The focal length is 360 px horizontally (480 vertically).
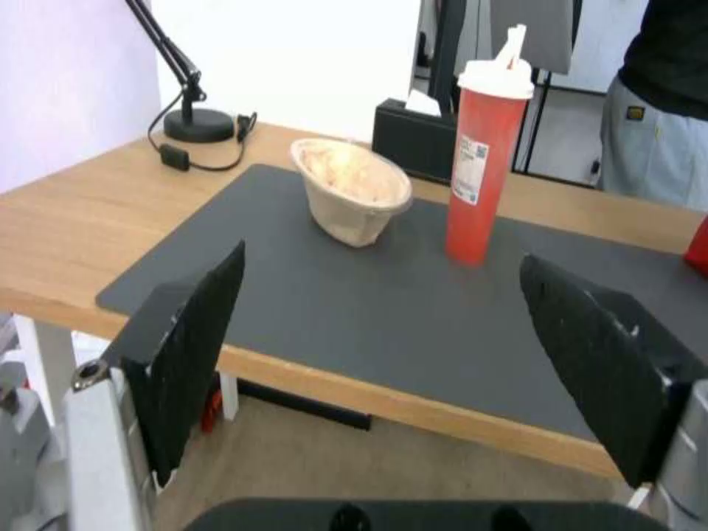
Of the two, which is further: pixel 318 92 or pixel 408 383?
pixel 318 92

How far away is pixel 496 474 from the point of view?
124.2cm

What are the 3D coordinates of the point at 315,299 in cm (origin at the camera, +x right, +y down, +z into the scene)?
(-4.1, 2.5, 38.2)

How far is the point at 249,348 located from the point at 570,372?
265 millimetres

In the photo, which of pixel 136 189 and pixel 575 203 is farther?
pixel 575 203

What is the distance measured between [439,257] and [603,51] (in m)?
3.029

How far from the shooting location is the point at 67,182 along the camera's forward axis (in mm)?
524

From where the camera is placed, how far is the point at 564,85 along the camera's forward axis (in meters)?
2.766

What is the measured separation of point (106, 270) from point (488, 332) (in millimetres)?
410

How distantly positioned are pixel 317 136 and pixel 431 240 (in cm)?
49.1

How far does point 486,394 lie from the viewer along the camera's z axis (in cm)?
30.9

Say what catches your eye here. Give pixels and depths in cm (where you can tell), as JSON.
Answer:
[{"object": "beige paper-pulp bowl", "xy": [352, 189]}, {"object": "red drink cup", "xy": [487, 158], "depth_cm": 42.3}]

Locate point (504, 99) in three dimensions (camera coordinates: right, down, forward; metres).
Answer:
(0.167, -0.140, 0.395)

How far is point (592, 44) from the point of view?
2.657 meters

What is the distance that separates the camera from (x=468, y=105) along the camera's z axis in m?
0.416

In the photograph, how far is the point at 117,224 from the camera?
45.2cm

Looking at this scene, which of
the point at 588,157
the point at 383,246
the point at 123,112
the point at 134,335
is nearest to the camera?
the point at 134,335

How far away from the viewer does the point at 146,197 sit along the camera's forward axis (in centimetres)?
51.9
